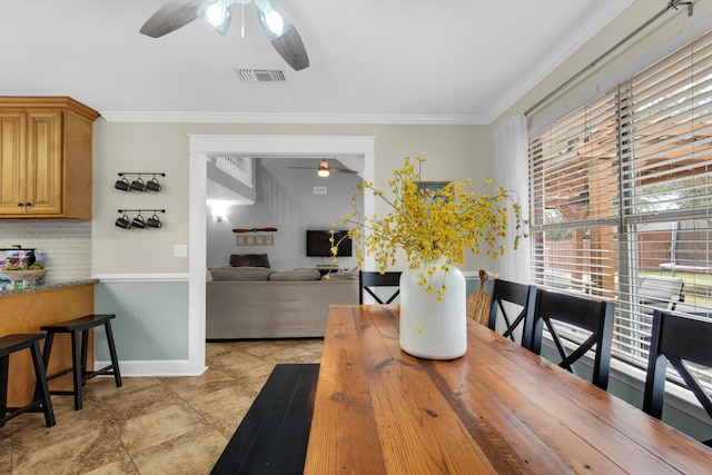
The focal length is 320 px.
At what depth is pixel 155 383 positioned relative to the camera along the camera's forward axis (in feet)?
8.98

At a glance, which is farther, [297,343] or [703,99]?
[297,343]

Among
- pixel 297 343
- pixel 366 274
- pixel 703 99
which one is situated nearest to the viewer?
pixel 703 99

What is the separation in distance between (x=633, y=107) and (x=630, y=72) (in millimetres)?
165

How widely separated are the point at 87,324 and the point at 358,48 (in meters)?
2.77

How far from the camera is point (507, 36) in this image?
1.88m

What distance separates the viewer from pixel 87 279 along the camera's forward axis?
2.89m

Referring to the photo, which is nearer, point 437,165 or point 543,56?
point 543,56

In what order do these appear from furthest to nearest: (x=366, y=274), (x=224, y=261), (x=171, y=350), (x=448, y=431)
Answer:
(x=224, y=261)
(x=171, y=350)
(x=366, y=274)
(x=448, y=431)

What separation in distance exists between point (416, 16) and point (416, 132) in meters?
1.40

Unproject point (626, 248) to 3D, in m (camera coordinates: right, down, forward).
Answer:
(1.35, 0.06, 1.59)

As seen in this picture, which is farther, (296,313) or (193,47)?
(296,313)

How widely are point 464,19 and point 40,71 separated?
9.23ft

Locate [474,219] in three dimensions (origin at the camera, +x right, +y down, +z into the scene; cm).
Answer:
(39, -6, 106)

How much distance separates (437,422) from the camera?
705 mm

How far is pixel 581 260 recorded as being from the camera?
1.95 metres

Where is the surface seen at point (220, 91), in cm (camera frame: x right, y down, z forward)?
(-107, -116, 254)

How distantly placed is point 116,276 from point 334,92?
2544 millimetres

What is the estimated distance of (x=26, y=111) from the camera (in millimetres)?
2605

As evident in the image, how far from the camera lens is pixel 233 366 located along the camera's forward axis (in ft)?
10.0

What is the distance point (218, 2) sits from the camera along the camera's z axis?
138 centimetres

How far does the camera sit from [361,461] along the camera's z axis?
575 millimetres

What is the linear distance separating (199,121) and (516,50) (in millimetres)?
2646
